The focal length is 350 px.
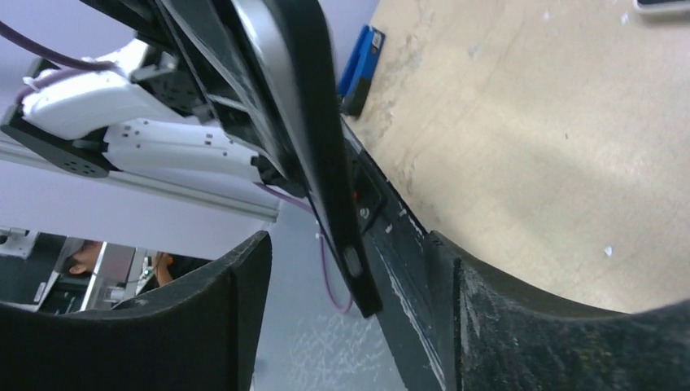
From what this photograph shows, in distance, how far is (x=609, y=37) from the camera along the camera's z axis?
251 millimetres

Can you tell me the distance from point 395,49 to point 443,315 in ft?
1.656

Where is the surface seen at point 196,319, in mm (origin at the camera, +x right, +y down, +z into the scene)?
(-33, 25, 75)

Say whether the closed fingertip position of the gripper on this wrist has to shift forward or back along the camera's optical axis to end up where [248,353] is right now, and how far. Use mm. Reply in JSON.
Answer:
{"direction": "back", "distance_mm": 36}

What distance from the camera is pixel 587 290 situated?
0.739ft

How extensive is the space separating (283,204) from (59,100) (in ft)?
1.643

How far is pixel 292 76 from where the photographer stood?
0.090 metres

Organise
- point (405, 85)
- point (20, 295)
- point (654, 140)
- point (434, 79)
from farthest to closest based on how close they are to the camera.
point (20, 295), point (405, 85), point (434, 79), point (654, 140)

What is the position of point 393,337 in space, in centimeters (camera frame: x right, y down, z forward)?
(4.4, 14.3, 37.0)

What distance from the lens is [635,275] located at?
20.5 cm

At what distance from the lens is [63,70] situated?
0.353 m

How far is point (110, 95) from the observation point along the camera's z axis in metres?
0.330

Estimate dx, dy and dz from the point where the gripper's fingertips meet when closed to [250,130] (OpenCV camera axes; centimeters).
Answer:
(-5.3, -5.3, 4.1)

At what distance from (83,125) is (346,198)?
1.316 ft

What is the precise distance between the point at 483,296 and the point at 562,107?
0.250m

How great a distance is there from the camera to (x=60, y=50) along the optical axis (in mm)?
573

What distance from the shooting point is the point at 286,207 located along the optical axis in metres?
0.798

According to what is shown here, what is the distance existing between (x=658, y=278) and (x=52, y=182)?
3.227 feet

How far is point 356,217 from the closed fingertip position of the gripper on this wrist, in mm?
26

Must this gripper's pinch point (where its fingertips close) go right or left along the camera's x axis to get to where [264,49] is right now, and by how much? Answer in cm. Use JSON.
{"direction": "left", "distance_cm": 2.0}

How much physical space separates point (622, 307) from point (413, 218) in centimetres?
21.7

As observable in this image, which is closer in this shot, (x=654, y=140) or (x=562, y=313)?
(x=562, y=313)

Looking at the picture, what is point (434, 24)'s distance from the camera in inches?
18.12

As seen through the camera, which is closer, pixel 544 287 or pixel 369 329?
pixel 544 287

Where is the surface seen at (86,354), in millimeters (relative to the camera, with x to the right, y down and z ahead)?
(-37, 21, 49)

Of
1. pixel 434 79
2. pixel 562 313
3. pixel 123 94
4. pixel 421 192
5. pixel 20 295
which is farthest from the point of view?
pixel 20 295

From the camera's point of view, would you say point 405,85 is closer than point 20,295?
Yes
